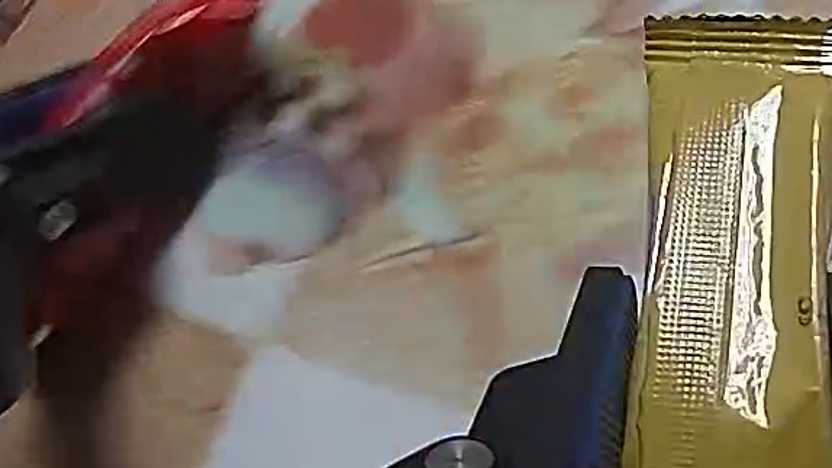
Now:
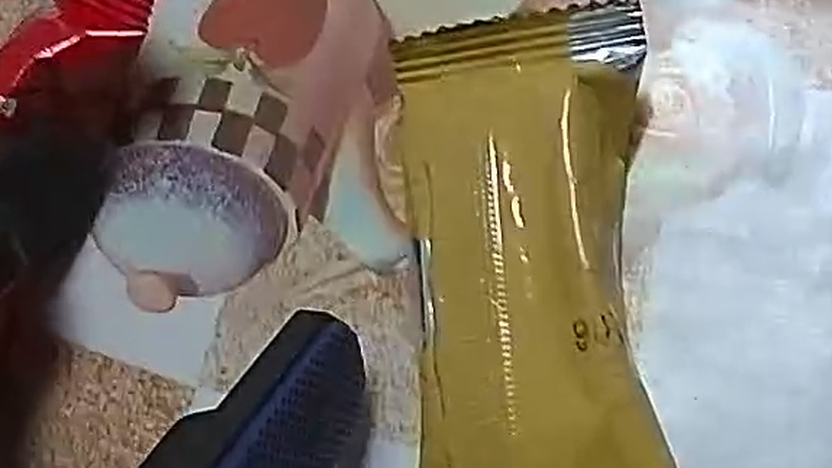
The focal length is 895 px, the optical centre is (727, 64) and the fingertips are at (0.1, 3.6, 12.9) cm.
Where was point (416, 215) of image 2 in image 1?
[476, 203]
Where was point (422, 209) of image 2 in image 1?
[482, 198]
